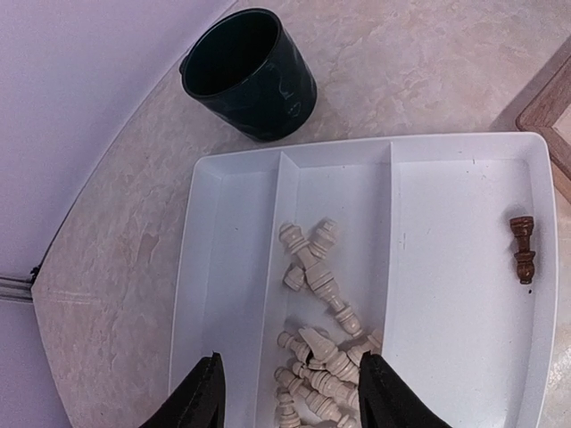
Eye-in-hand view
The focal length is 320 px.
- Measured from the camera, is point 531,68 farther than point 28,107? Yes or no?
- no
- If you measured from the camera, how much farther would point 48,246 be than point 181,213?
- 17.2 centimeters
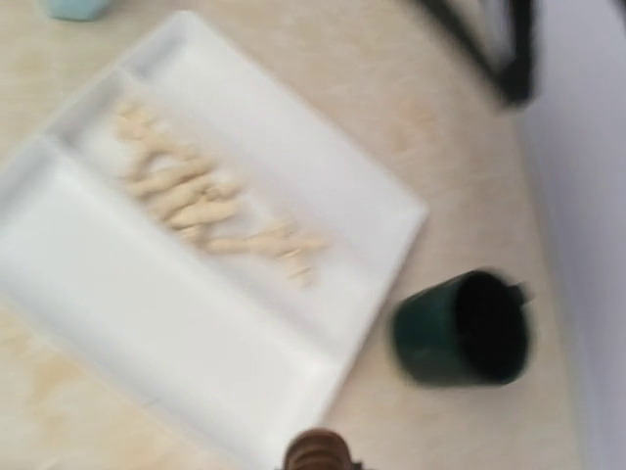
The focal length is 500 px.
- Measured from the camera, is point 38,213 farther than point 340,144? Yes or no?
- no
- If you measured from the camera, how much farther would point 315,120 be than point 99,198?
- 9.8 centimeters
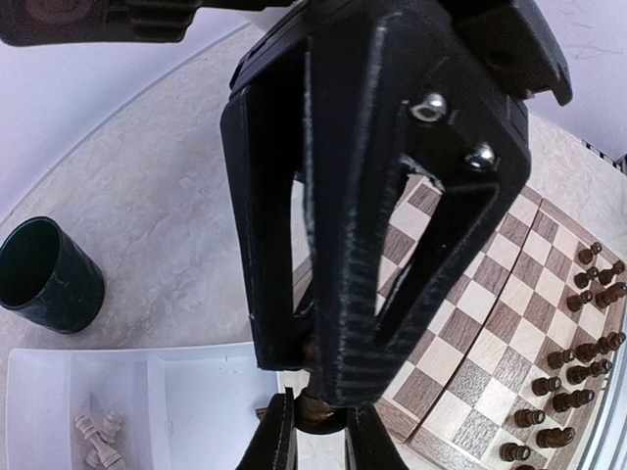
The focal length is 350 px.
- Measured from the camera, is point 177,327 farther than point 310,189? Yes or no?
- yes
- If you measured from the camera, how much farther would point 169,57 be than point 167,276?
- 19.2 centimeters
